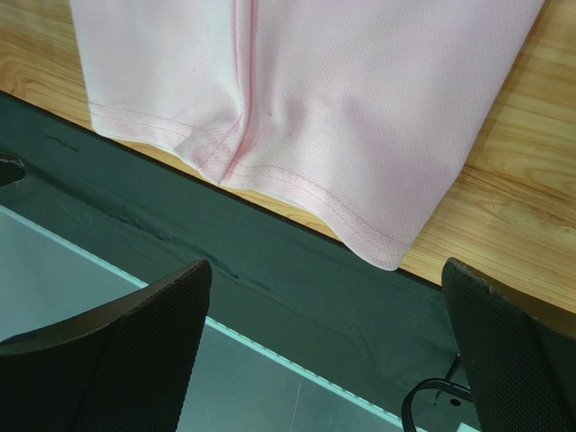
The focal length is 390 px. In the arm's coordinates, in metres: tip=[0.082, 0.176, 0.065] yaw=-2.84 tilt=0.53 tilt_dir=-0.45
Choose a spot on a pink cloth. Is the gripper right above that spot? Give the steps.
Pink cloth: pixel (318, 99)
Where the gripper would land: (364, 210)
Gap right in the picture ≈ -0.030 m
Gap up in the picture ≈ 0.046 m
Picture right, in the arm's axes = (cos(yaw), sin(yaw)) = (cos(-2.84), sin(-2.84)) = (-0.955, -0.297)
Picture up, in the arm's axes = (-sin(yaw), cos(yaw)) = (0.297, -0.955)
Move = gap right × picture right + gap up × picture up = -0.030 × (-0.955, -0.297) + 0.046 × (0.297, -0.955) = (0.042, -0.035) m
New position = tip + move = (0.082, 0.176) + (0.042, -0.035) = (0.124, 0.141) m
Length of the move = √(0.042² + (-0.035)²) = 0.055 m
Lined up (within 0.02 m)? 0.055 ≥ 0.02, so no
